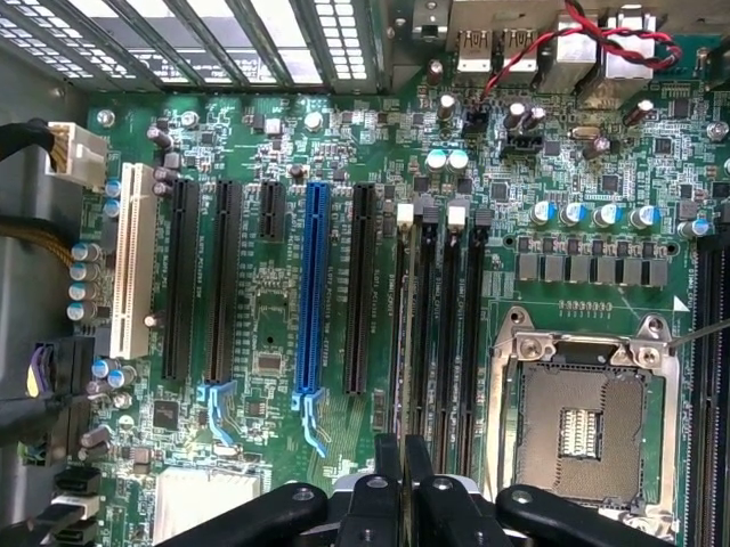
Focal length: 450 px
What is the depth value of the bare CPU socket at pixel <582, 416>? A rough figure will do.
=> 19 centimetres
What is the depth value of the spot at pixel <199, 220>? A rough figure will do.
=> 21 centimetres
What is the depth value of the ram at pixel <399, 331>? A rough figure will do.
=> 20 centimetres
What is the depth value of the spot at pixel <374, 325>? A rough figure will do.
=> 20 centimetres
